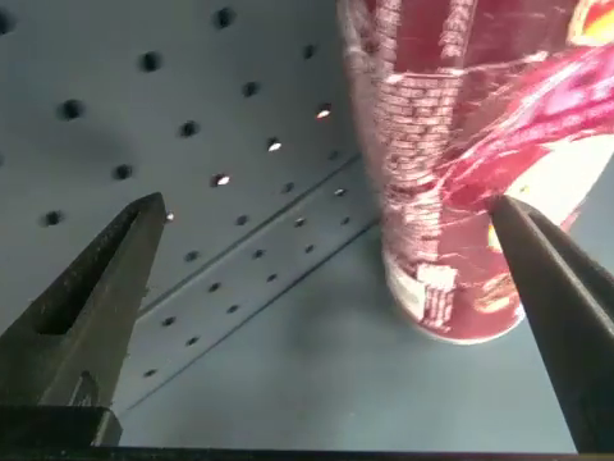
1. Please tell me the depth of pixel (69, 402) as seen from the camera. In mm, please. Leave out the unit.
72
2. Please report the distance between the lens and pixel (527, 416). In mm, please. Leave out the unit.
167
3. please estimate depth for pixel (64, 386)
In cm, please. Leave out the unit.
7.1
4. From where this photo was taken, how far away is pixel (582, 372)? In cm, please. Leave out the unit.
8.3
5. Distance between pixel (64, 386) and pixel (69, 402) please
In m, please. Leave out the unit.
0.004
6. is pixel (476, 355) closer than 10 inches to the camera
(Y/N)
Y
